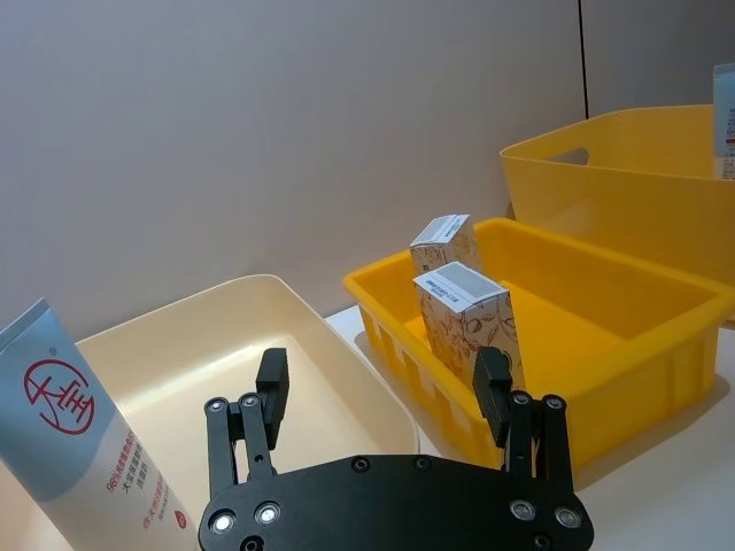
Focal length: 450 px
* **depth at the surface at (163, 427) (centimetres):** 39.8
* **the surface at (106, 439) distance from lens (centimetres):** 21.4
* **front-most of the surface at (397, 91), the surface at (36, 204):** surface at (36, 204)
* **camera-to-surface at (277, 296) distance (centimetres):** 46.0
* **farther one between the surface at (608, 106) and the red round logo seen at (71, 428):** surface at (608, 106)
* **the surface at (260, 450) distance from lens (centimetres):** 14.5
